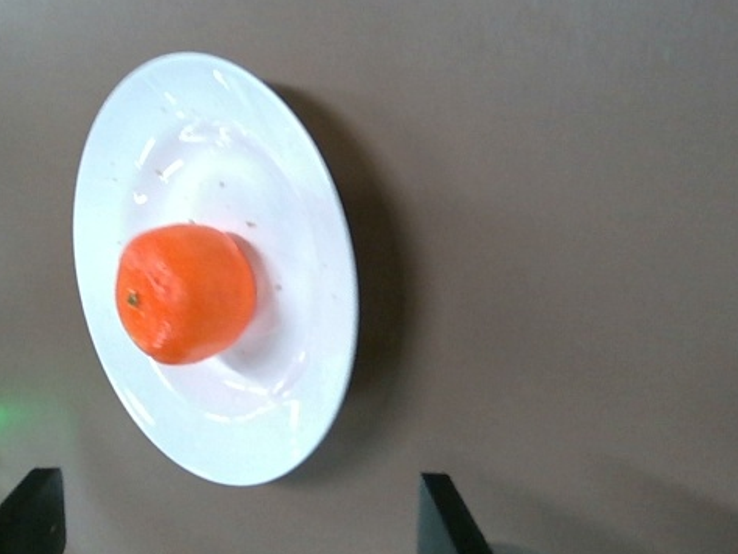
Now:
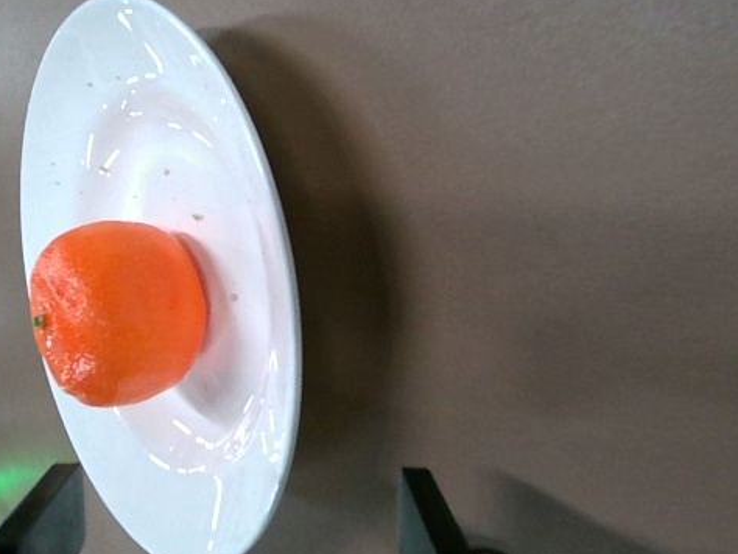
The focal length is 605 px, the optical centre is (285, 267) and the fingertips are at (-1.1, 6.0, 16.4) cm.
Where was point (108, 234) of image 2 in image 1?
[192, 236]
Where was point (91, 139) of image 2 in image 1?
[148, 147]
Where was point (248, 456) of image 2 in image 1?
[290, 405]
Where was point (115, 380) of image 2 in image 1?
[190, 346]
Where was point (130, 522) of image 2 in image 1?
[171, 449]
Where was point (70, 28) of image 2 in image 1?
[159, 69]
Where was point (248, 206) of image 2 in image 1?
[304, 223]
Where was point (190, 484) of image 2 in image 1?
[230, 425]
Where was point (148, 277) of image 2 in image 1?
[221, 271]
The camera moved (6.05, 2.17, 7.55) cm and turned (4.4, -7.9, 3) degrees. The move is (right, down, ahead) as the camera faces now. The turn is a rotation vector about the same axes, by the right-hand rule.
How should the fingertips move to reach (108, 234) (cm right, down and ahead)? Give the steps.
Same point in image 1: (192, 236)
Lens distortion: small
Without the rotation = (192, 236) rotated by (-4.4, 7.9, -3) degrees = (276, 285)
Disparity in x = 276 − 108 = 168 px
Pixels from centre = 276 − 285 = -9 px
Depth = (focal length × move right − pixels from centre × move ahead) / disparity = (605 × 6.05 − (-9) × 7.55) / 168 = (3660.25 − (-67.95)) / 168 = 3728.2 / 168 = 22.2 cm
Right of the camera = (x − centre x) × depth / focal length = (108 − 285) × 22.2 / 605 = -6.5 cm
Down from the camera = (y − centre y) × depth / focal length = (234 − 267) × 22.2 / 605 = -1.2 cm
From the fingertips = (right, down, depth) − fingertips = (-6.5, -1.2, 22.2) − (-1.1, 6.0, 16.4) = (-5.4, -7.2, 5.8) cm
Between the fingers? no
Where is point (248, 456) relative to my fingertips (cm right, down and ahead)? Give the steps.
Same point in image 1: (290, 405)
Lens distortion: small
Without the rotation = (290, 405) rotated by (-4.4, 7.9, -3) degrees = (384, 454)
Disparity in x = 384 − 248 = 136 px
Pixels from centre = 384 − 285 = 99 px
Depth = (focal length × move right − pixels from centre × move ahead) / disparity = (605 × 6.05 − 99 × 7.55) / 136 = (3660.25 − 747.45) / 136 = 2912.8 / 136 = 21.4 cm
Right of the camera = (x − centre x) × depth / focal length = (248 − 285) × 21.4 / 605 = -1.3 cm
Down from the camera = (y − centre y) × depth / focal length = (456 − 267) × 21.4 / 605 = 6.7 cm
From the fingertips = (right, down, depth) − fingertips = (-1.3, 6.7, 21.4) − (-1.1, 6.0, 16.4) = (-0.2, 0.7, 5.0) cm
Between the fingers? no
